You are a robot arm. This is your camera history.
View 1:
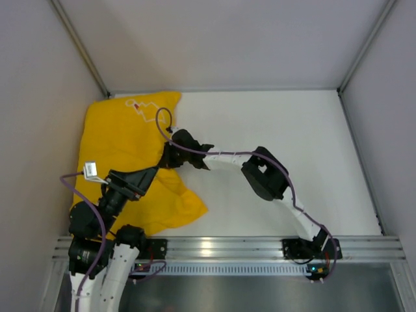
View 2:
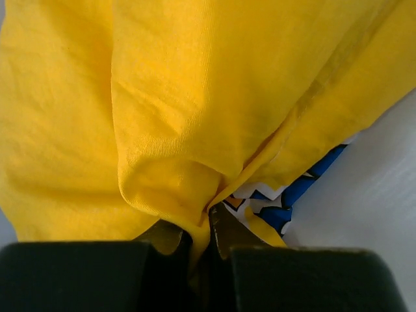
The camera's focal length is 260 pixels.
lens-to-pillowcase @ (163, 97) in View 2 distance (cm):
9.4
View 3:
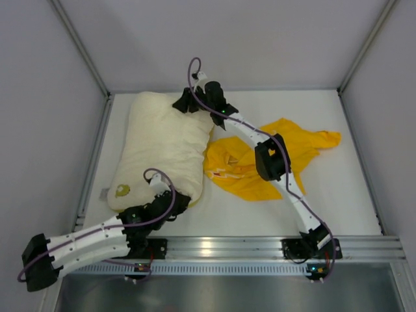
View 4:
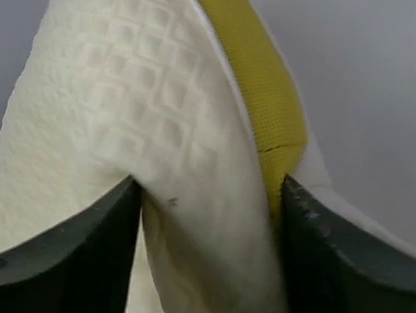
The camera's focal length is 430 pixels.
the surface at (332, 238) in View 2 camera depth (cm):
13.2
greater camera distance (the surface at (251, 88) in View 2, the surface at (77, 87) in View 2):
surface at (77, 87) in View 2
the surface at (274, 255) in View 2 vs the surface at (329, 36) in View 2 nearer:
surface at (274, 255) in View 2
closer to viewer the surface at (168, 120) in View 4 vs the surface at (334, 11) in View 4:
surface at (168, 120) in View 4
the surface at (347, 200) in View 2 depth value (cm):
12.6
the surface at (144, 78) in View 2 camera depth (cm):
9.7
